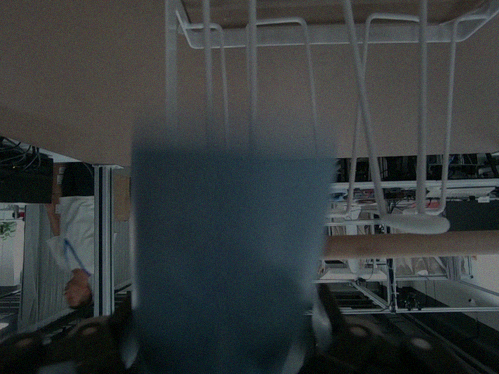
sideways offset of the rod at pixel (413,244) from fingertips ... Right by 9.8 centimetres
